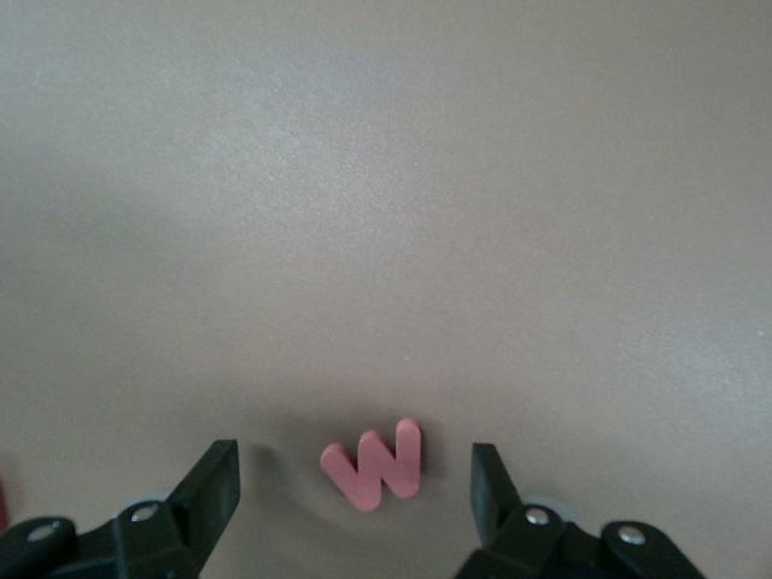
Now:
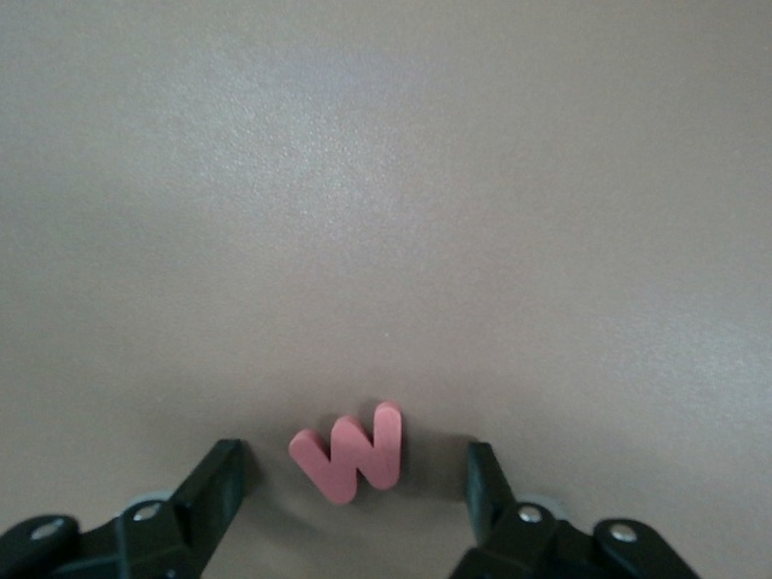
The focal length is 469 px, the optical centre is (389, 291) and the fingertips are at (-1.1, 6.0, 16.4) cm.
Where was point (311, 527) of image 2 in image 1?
[340, 531]
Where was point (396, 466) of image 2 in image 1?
[416, 476]
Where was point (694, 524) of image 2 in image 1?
[688, 528]
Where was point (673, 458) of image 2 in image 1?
[667, 469]
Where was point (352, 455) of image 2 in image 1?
[376, 467]
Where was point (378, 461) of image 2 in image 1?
[400, 472]
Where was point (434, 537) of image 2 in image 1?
[450, 540]
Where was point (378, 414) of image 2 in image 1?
[399, 430]
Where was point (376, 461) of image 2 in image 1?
[399, 472]
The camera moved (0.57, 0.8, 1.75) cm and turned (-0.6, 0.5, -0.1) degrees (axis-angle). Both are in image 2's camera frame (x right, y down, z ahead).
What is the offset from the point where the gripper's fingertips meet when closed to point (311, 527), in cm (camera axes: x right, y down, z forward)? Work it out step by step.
In image 1: (340, 531)
Lens distortion: small
Without the rotation = (340, 531) rotated by (0.6, -0.5, 0.1) degrees = (336, 525)
Parallax in x = 336 - 311 = 25 px
Pixels from centre = 336 - 389 = -53 px
Depth = (focal length * move right - pixels from centre * move ahead) / parallax = (469 * 0.57 - (-53) * 1.75) / 25 = (267.33 - (-92.75)) / 25 = 360.08 / 25 = 14.4 cm
Right of the camera = (x - centre x) * depth / focal length = (311 - 389) * 14.4 / 469 = -2.4 cm
Down from the camera = (y - centre y) * depth / focal length = (527 - 291) * 14.4 / 469 = 7.2 cm
Offset = (right, down, depth) - fingertips = (-2.4, 7.2, 14.4) - (-1.1, 6.0, 16.4) = (-1.3, 1.2, -2.0) cm
Between the fingers? maybe
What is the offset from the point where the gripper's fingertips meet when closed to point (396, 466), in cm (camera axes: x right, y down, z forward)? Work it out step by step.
In image 1: (416, 476)
Lens distortion: small
Without the rotation = (416, 476) rotated by (0.6, -0.5, 0.1) degrees = (411, 470)
Parallax in x = 411 - 396 = 15 px
Pixels from centre = 411 - 389 = 22 px
Depth = (focal length * move right - pixels from centre * move ahead) / parallax = (469 * 0.57 - 22 * 1.75) / 15 = (267.33 - 38.5) / 15 = 228.83 / 15 = 15.3 cm
Right of the camera = (x - centre x) * depth / focal length = (396 - 389) * 15.3 / 469 = 0.2 cm
Down from the camera = (y - centre y) * depth / focal length = (466 - 291) * 15.3 / 469 = 5.7 cm
Offset = (right, down, depth) - fingertips = (0.2, 5.7, 15.3) - (-1.1, 6.0, 16.4) = (1.3, -0.3, -1.1) cm
Between the fingers? yes
